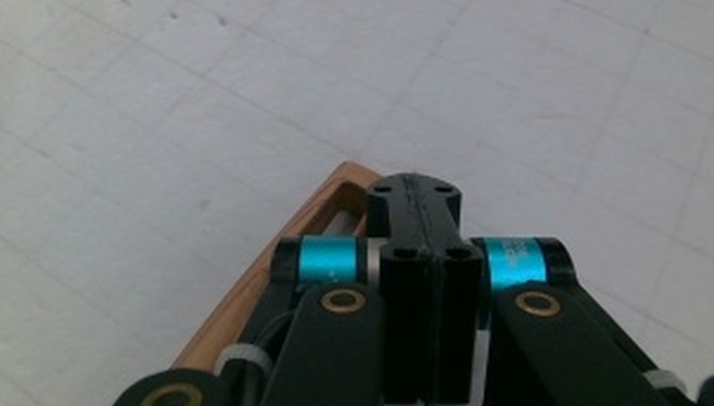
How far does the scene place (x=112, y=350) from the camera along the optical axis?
0.339 feet

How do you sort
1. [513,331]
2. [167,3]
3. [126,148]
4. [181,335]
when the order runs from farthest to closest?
[167,3] → [126,148] → [181,335] → [513,331]

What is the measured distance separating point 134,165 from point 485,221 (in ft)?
0.275

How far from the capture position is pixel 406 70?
0.453 feet

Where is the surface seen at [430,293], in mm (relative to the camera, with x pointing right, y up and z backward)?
(10, -13, -73)

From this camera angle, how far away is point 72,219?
0.116 metres

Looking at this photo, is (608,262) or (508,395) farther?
(608,262)

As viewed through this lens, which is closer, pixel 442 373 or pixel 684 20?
pixel 442 373

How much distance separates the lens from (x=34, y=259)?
11.1 centimetres

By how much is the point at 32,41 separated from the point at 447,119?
0.378 feet

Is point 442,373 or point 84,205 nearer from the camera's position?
point 442,373

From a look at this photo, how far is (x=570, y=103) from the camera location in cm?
13.4

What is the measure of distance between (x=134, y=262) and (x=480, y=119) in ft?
0.291

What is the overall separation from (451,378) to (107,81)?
11.4cm

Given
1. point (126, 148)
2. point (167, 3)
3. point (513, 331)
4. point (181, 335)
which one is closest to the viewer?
point (513, 331)

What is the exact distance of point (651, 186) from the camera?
123 millimetres

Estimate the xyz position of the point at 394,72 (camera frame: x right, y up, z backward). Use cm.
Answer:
(1.0, 3.5, -13.7)

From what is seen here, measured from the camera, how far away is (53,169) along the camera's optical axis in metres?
0.122

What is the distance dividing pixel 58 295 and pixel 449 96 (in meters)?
0.102

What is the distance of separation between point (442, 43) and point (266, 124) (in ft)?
0.178

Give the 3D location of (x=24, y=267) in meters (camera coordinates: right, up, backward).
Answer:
(-0.072, -0.014, -0.111)

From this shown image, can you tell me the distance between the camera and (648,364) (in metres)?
0.063

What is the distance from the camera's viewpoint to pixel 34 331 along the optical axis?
105mm
